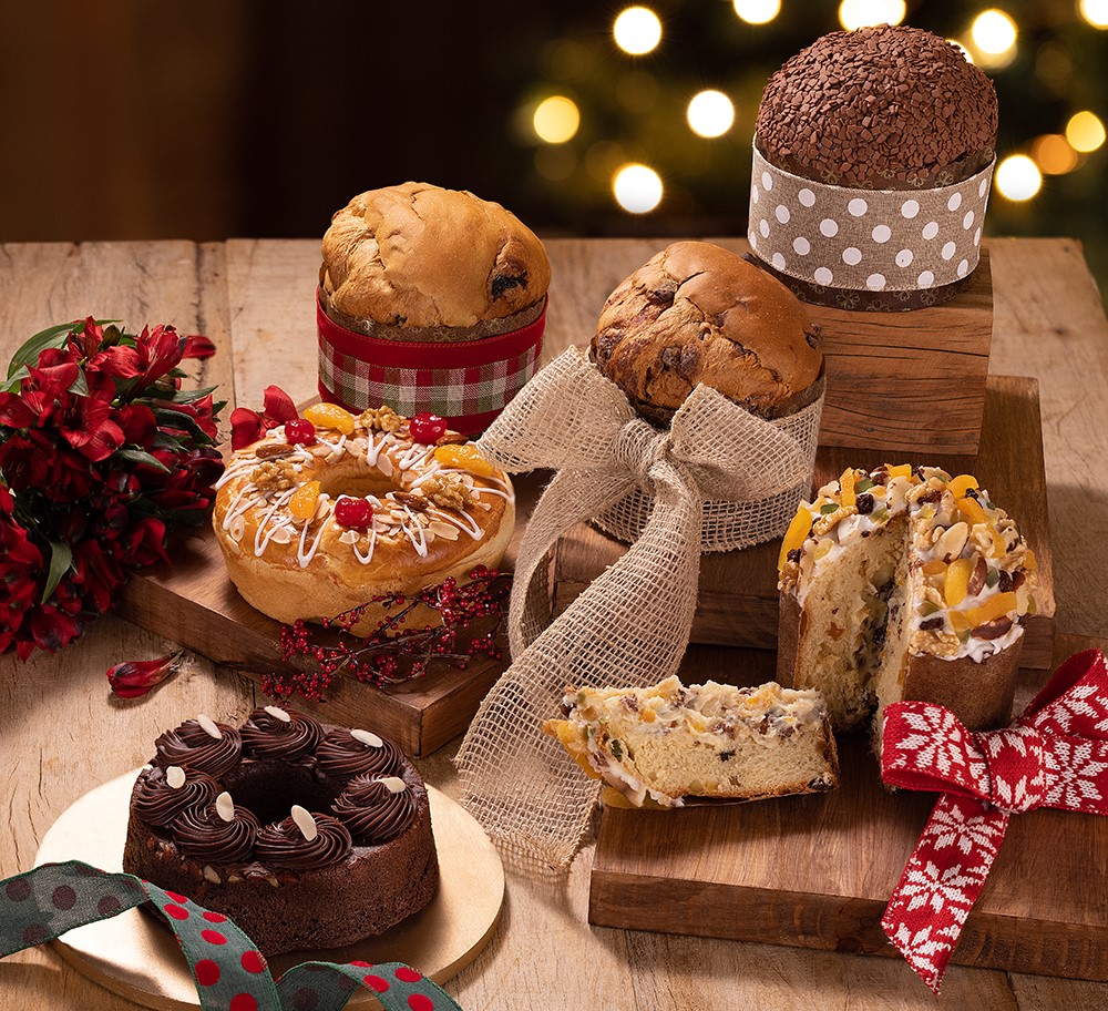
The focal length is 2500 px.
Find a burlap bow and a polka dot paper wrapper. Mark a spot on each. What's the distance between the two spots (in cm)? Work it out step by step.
Burlap bow: pixel (621, 596), depth ≈ 167.2 cm
Polka dot paper wrapper: pixel (865, 238), depth ≈ 182.5 cm
Difference in the image plane ≈ 31.5 cm
Depth difference = 182.5 − 167.2 = 15.3 cm
Straight-line distance = √(difference in the image plane² + depth difference²) = √(31.5² + 15.3²) = 35.0 cm
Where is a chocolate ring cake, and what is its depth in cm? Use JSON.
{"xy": [285, 828], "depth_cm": 149.7}
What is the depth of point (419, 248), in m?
1.89
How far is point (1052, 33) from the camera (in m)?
2.43
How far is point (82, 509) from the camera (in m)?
1.80
